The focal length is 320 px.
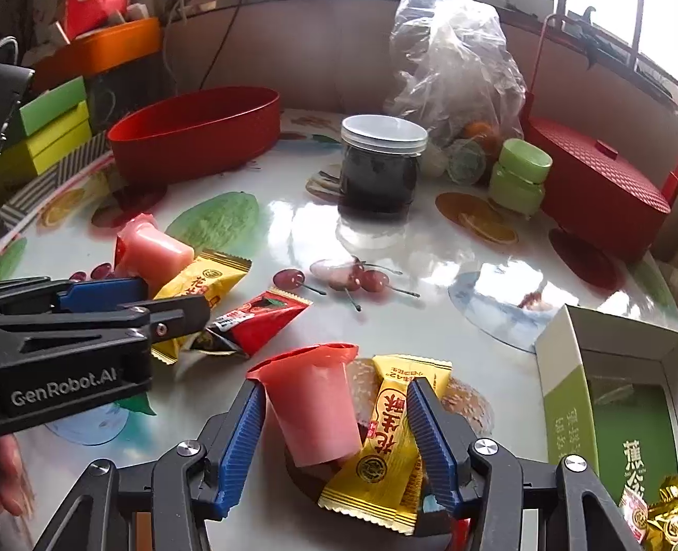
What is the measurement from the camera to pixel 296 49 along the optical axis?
419 mm

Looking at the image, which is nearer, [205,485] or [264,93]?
[205,485]

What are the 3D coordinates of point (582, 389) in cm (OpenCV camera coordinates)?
(11.0, 4.8, 10.5)

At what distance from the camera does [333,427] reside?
0.346ft

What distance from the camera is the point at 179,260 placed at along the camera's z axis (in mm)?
171

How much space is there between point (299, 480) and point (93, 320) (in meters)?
0.101

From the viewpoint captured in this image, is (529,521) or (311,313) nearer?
(529,521)

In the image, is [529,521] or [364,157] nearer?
[529,521]

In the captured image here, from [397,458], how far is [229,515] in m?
0.073

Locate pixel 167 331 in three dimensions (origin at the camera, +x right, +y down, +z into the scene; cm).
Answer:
(-7.2, 2.3, 11.8)

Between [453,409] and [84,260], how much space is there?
0.285 m

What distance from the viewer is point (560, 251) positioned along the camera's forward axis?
0.235 meters

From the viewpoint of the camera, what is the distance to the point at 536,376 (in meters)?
0.148

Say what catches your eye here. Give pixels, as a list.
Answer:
- red handled basket [599,184]
- open green box [620,391]

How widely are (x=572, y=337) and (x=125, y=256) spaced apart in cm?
24.8

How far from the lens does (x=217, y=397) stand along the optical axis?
0.136 meters

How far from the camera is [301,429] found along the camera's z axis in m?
0.105

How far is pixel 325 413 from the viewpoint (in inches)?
4.19
